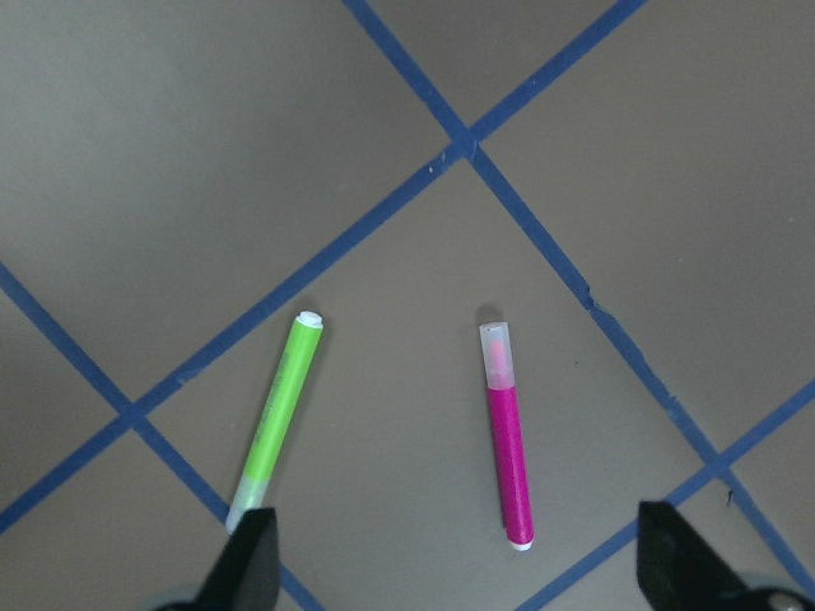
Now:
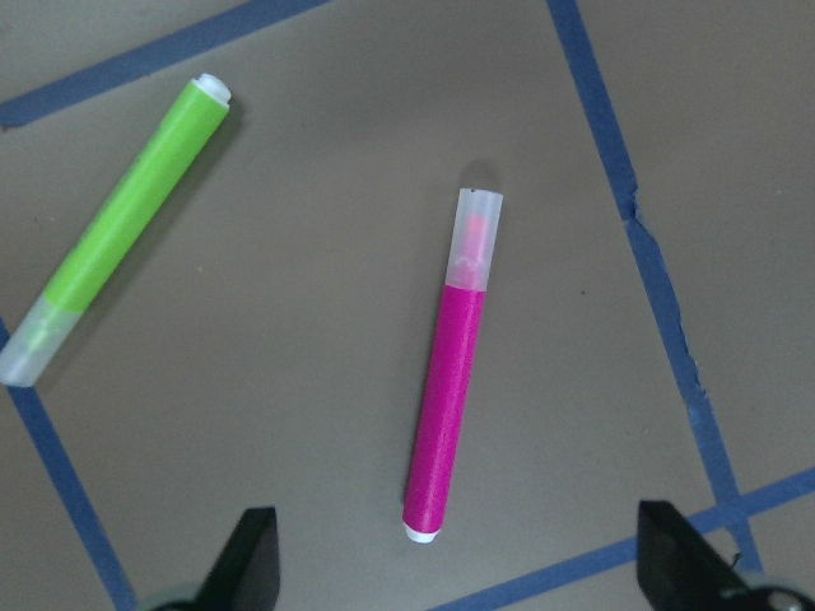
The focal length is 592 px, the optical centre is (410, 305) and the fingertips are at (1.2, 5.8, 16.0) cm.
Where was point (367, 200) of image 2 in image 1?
[422, 350]
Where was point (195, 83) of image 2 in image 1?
[298, 320]
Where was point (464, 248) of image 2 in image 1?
[493, 364]
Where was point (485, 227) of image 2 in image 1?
[502, 346]
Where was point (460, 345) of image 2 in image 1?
[510, 424]
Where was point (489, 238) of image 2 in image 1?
[507, 352]
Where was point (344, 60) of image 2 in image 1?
[383, 271]
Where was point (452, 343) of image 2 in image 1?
[505, 424]
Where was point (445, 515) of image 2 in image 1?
[534, 529]
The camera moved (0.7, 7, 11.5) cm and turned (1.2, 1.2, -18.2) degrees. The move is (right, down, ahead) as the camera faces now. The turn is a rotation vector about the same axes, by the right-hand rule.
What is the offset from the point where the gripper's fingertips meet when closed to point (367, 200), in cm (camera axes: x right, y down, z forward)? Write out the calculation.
Match in image 1: (422, 350)
Lens distortion: small
Without the rotation = (422, 350) rotated by (-1.2, -1.2, 18.2) degrees = (393, 362)
Parallax in y = 362 − 200 = 162 px
Pixels from centre = 362 − 305 = 57 px
Depth = (focal length × move down − pixels from centre × move ahead) / parallax = (592 × 7 − 57 × 11.5) / 162 = (4144 − 655.5) / 162 = 3488.5 / 162 = 21.5 cm
Right of the camera = (x − centre x) × depth / focal length = (367 − 410) × 21.5 / 592 = -1.6 cm
Down from the camera = (y − centre y) × depth / focal length = (200 − 305) × 21.5 / 592 = -3.8 cm
Offset = (right, down, depth) − fingertips = (-1.6, -3.8, 21.5) − (1.2, 5.8, 16.0) = (-2.8, -9.6, 5.5) cm
Between the fingers? no
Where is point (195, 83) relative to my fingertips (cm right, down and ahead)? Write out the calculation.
Match in image 1: (298, 320)
Lens distortion: small
Without the rotation = (298, 320) rotated by (-1.2, -1.2, 18.2) degrees = (284, 294)
Parallax in y = 294 − 83 = 211 px
Pixels from centre = 294 − 305 = -11 px
Depth = (focal length × move down − pixels from centre × move ahead) / parallax = (592 × 7 − (-11) × 11.5) / 211 = (4144 − (-126.5)) / 211 = 4270.5 / 211 = 20.2 cm
Right of the camera = (x − centre x) × depth / focal length = (195 − 410) × 20.2 / 592 = -7.3 cm
Down from the camera = (y − centre y) × depth / focal length = (83 − 305) × 20.2 / 592 = -7.6 cm
Offset = (right, down, depth) − fingertips = (-7.3, -7.6, 20.2) − (1.2, 5.8, 16.0) = (-8.5, -13.4, 4.2) cm
Between the fingers? no
